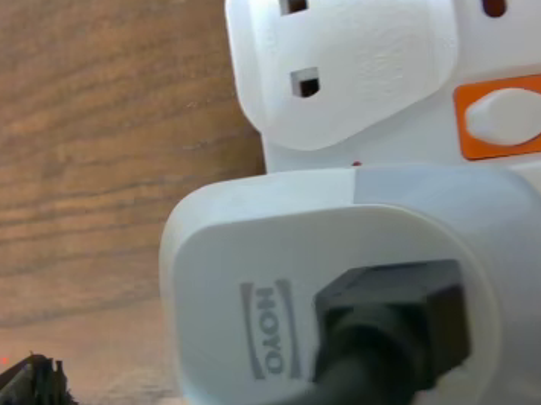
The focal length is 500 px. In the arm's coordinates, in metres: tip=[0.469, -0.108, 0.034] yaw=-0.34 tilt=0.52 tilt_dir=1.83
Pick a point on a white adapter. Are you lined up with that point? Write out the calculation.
White adapter: at (268, 235)
Going straight down, the gripper lands at: (274, 384)
Offset right in the picture ≈ 0.003 m
Offset up in the picture ≈ 0.030 m
Picture right, in the arm's axes = (cos(yaw), sin(yaw)) = (cos(-0.34), sin(-0.34)) = (0.943, -0.333)
Picture up, in the arm's axes = (-sin(yaw), cos(yaw)) = (0.333, 0.943)
Move = offset right × picture right + offset up × picture up = 0.003 × (0.943, -0.333) + 0.030 × (0.333, 0.943) = (0.013, 0.027) m
Goal = tip + move = (0.469, -0.108) + (0.013, 0.027) = (0.482, -0.081) m
Length of the move = √(0.013² + 0.027²) = 0.030 m
Lined up (within 0.02 m)? 0.030 ≥ 0.02, so no
